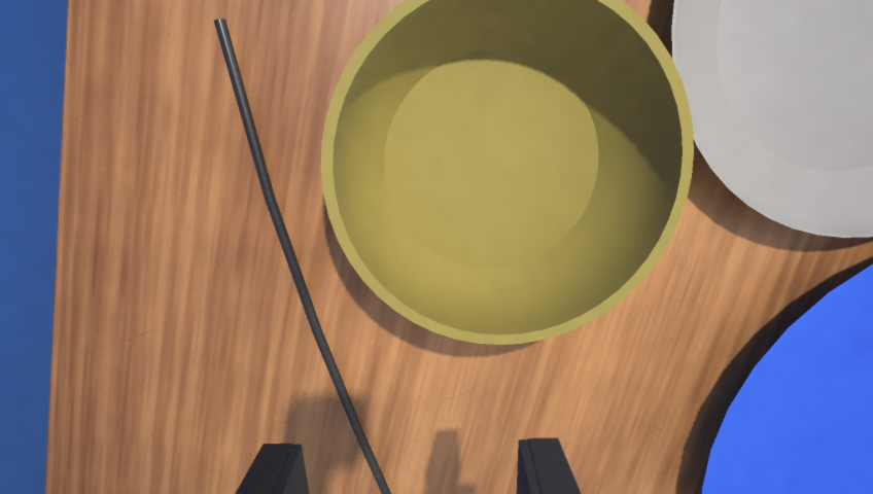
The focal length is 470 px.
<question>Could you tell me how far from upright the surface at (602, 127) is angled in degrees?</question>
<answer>43°</answer>
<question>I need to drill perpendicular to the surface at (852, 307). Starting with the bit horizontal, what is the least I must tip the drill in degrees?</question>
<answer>73°</answer>
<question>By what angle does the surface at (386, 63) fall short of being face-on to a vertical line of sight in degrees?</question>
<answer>69°</answer>
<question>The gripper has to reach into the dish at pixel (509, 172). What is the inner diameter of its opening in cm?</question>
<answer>12.8cm</answer>
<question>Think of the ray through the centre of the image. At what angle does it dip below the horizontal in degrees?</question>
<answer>76°</answer>
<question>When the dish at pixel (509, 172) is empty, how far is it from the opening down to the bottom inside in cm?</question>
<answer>4.0cm</answer>
